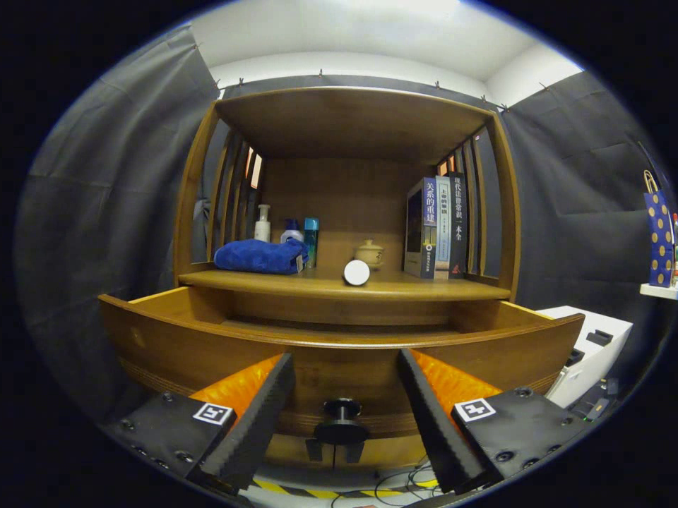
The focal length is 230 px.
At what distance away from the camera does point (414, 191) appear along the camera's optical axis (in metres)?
0.555

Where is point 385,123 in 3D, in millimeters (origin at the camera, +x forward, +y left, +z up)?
(457, -105, 354)

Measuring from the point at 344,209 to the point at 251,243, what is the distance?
1.076ft

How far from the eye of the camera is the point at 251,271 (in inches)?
17.87

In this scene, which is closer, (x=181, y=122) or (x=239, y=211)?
(x=239, y=211)

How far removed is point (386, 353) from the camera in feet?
0.506

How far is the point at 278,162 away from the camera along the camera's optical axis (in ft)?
2.317

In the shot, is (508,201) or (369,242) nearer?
(508,201)

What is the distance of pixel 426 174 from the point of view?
0.684 metres

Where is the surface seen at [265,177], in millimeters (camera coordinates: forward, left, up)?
(711, 248, 296)

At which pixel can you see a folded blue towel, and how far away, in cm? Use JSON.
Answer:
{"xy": [262, 255], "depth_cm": 45.3}

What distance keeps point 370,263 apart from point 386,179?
317 millimetres

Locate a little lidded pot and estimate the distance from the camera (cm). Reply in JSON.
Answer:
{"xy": [369, 252], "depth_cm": 63.5}

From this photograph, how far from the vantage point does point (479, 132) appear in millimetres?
396

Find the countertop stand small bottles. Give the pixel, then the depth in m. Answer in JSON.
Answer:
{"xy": [292, 231], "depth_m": 0.652}

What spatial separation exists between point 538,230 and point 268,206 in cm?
146.4

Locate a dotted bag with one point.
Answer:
(660, 236)

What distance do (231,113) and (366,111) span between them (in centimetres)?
30.4

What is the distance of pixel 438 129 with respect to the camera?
17.38 inches

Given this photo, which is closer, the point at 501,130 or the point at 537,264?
the point at 501,130

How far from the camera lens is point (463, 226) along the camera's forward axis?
47.1cm
